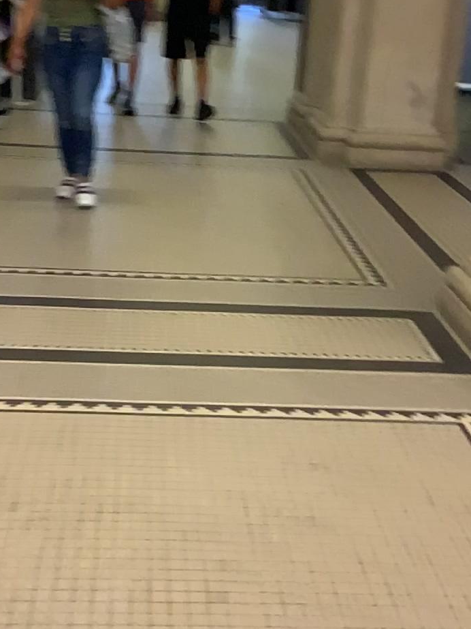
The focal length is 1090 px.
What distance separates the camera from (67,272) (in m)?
4.64

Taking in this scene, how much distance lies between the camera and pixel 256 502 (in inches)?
117

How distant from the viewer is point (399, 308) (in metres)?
4.57

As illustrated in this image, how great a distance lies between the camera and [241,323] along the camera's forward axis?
14.0 ft

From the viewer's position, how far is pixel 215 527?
2.82 m

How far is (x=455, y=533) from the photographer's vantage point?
2.88 metres

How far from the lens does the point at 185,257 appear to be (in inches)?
192

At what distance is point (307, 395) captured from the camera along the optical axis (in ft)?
12.1

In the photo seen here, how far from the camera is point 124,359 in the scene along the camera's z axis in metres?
3.89
